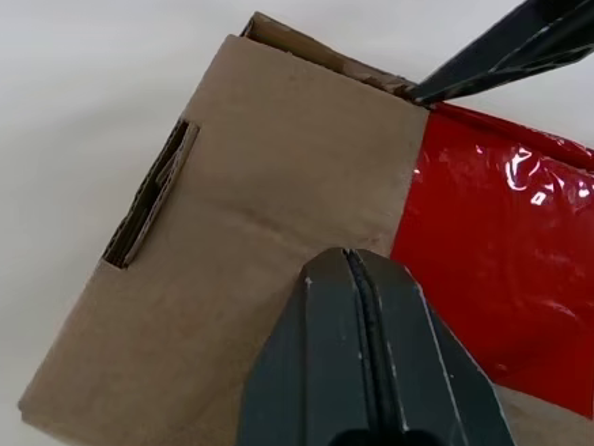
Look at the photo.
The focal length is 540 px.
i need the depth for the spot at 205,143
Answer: ~4.3in.
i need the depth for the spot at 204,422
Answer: ~3.3in.
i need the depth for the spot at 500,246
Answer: ~4.3in.
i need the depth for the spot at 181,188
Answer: ~4.1in.
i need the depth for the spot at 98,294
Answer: ~3.7in.
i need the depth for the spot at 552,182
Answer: ~4.6in.
